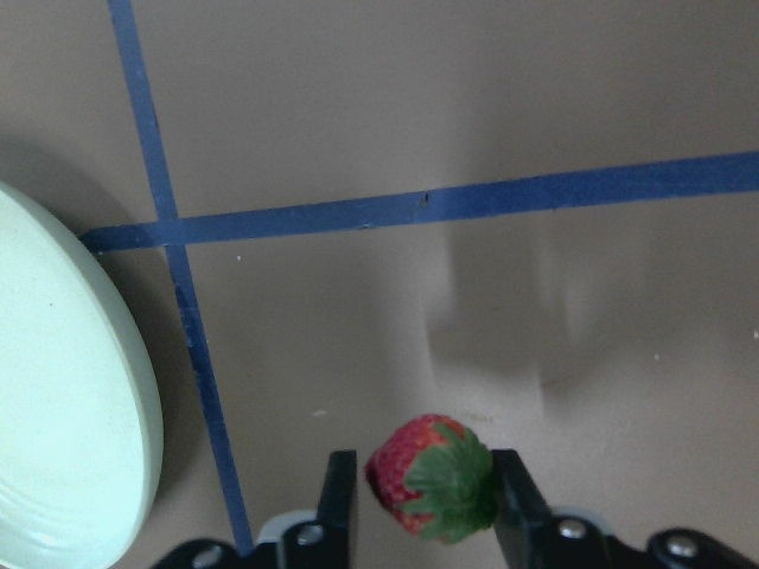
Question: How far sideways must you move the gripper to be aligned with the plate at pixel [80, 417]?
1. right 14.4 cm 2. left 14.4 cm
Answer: 2

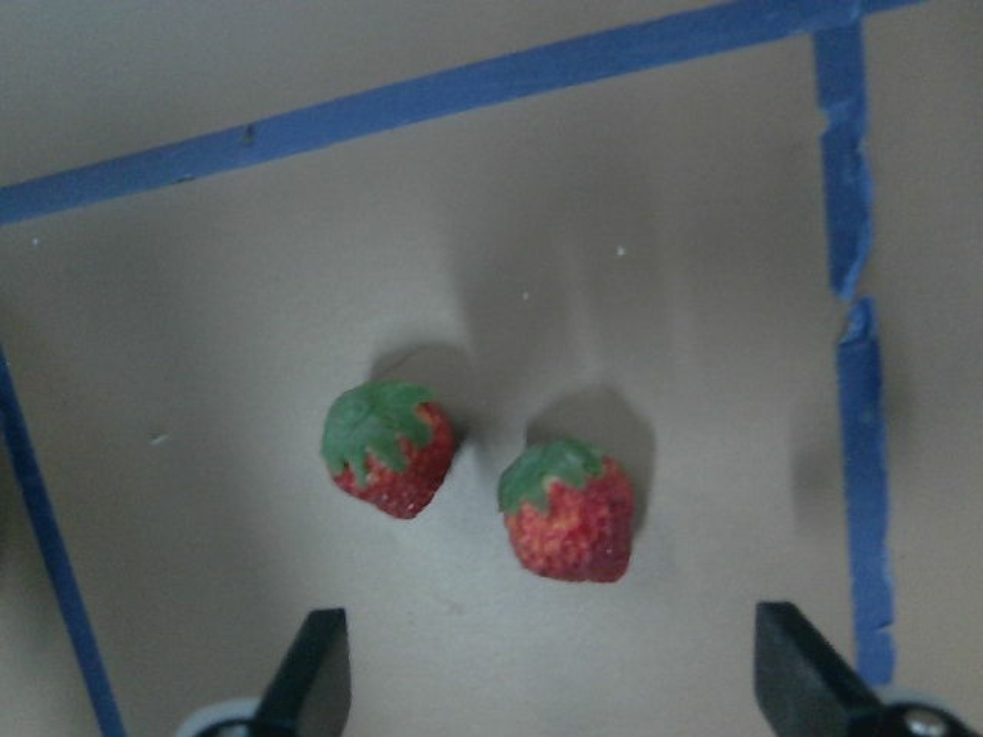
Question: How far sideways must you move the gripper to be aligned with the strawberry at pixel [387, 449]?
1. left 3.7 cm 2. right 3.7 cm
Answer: 1

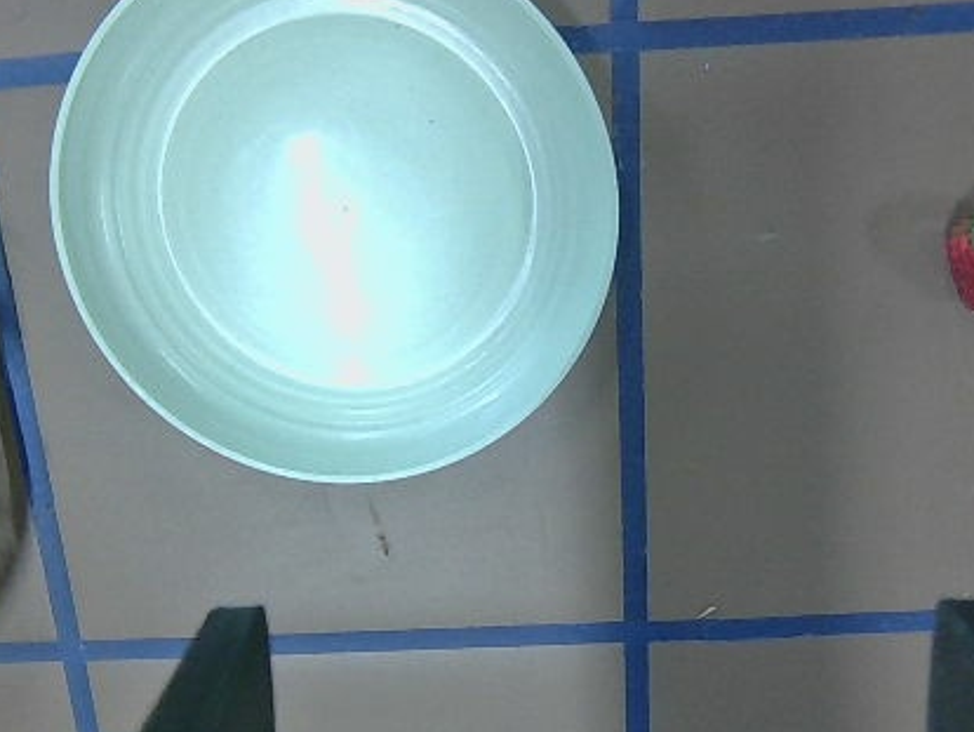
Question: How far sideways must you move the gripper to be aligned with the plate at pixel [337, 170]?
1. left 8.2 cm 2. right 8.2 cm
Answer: 1

